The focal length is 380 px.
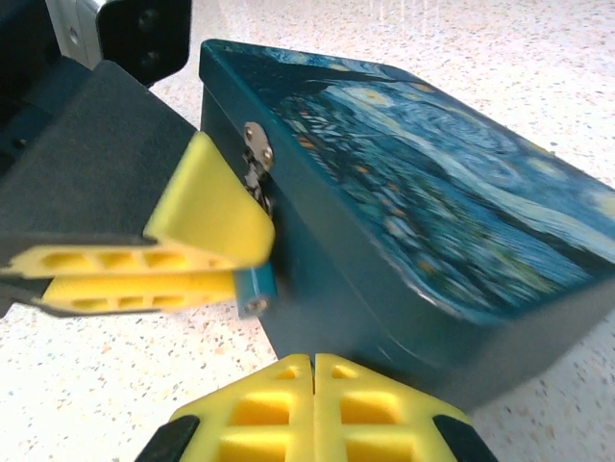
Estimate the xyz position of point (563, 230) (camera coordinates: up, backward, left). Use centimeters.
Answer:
(0.1, -11.1, -7.6)

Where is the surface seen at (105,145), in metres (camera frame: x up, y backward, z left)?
(0.022, -0.093, 0.051)

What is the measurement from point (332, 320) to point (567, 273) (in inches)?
2.49

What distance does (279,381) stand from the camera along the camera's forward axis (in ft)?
0.251

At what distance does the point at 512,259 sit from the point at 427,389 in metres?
0.039

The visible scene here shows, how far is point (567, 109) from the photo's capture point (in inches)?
10.80

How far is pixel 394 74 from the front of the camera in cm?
20.5

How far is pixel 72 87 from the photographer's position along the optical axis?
4.09 inches

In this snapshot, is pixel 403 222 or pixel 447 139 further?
pixel 447 139

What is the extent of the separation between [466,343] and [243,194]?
71 millimetres

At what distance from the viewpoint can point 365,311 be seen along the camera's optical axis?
0.319 feet

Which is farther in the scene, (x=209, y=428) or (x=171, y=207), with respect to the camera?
(x=171, y=207)

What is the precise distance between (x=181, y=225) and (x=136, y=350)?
0.164 m

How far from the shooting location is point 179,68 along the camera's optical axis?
0.169 meters

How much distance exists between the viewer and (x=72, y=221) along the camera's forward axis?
83mm

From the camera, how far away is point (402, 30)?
1.317 ft

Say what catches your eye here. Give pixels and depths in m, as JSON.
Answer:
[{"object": "metal latch", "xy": [256, 151], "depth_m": 0.126}, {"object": "padlock", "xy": [255, 291], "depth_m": 0.113}]

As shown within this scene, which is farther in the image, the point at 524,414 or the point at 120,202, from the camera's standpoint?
the point at 524,414
